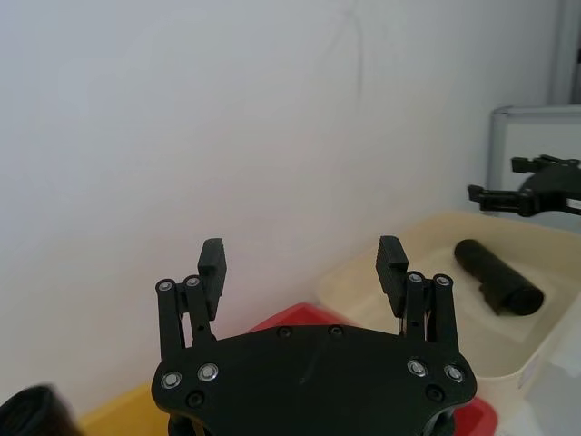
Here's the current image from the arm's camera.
Input: I'm curious how long the garbage bag is. Report lengths in millimetres.
Output: 177 millimeters
Input: What's the garbage bag's width (millimetres)?
Output: 62 millimeters
Input: Guess how far the garbage bag is from the lens. Report lengths in millimetres.
Output: 547 millimeters
Input: In this picture, how far from the camera is the cream tub (millimetres)?
Output: 704 millimeters
